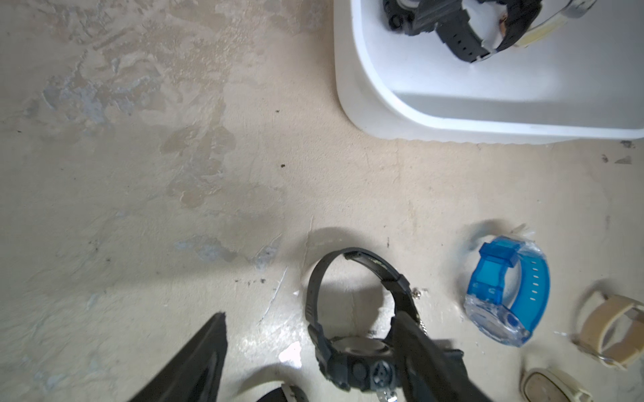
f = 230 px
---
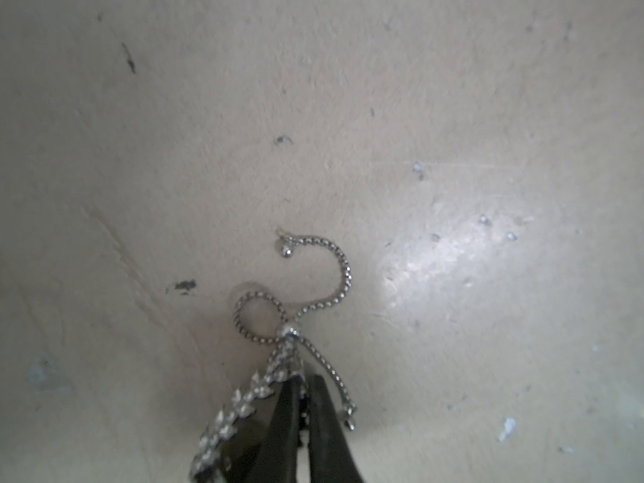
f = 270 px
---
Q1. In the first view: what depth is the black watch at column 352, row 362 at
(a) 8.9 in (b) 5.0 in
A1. b

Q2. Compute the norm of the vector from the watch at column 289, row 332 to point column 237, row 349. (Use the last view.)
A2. 0.7 in

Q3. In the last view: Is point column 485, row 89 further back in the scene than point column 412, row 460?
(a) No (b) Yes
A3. a

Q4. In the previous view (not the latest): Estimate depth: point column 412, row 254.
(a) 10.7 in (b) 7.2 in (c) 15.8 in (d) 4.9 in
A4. b

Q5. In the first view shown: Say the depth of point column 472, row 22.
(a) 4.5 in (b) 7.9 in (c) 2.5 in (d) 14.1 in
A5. b

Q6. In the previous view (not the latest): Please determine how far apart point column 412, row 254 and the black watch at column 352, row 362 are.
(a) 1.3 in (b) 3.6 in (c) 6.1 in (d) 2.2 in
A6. b

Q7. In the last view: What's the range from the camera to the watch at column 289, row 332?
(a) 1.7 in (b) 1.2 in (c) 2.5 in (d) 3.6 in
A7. d

